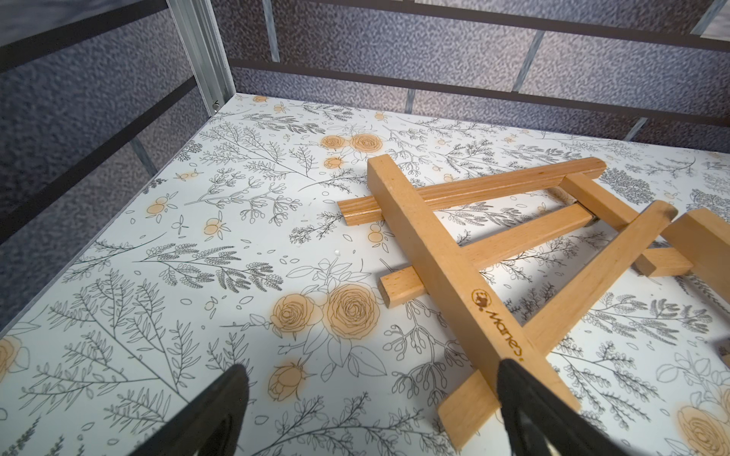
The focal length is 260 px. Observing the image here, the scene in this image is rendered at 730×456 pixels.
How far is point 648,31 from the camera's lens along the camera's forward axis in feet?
1.029

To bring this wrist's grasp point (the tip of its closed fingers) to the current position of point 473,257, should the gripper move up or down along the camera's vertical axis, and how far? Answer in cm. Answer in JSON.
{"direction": "up", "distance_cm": 2.8}

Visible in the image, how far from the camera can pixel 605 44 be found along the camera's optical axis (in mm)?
325

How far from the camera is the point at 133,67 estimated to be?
0.278 meters

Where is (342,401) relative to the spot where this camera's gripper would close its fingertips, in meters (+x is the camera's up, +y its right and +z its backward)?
(-0.044, -0.015, -0.053)

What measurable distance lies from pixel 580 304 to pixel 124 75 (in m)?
0.457

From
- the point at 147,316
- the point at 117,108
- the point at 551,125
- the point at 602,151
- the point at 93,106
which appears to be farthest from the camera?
the point at 551,125

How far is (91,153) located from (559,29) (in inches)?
21.10

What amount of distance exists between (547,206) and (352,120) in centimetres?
25.4

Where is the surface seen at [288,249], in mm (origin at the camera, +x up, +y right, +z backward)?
(-18, -66, -211)

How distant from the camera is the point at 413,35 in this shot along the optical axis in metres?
0.334

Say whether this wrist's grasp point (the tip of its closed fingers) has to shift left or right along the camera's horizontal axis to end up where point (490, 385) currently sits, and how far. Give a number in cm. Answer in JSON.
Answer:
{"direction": "right", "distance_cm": 6.5}

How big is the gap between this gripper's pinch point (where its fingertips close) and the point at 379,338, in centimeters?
8.0

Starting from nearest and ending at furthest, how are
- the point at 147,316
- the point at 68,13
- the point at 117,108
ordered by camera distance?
the point at 147,316, the point at 68,13, the point at 117,108

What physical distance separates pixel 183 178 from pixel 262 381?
0.670ft

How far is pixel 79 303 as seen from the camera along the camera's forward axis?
0.170 m

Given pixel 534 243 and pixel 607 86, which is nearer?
pixel 534 243

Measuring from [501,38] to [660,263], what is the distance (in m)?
0.289

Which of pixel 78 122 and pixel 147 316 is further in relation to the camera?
pixel 78 122

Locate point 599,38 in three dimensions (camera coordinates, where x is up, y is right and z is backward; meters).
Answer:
(0.221, 0.289, -0.322)

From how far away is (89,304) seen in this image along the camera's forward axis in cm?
17.0

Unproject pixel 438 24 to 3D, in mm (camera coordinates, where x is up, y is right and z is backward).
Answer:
(238, 88, -323)

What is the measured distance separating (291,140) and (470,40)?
260mm

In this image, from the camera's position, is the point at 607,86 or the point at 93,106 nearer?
the point at 93,106

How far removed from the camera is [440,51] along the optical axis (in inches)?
13.50

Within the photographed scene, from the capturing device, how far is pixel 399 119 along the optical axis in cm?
36.3

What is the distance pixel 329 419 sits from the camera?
14.2 cm
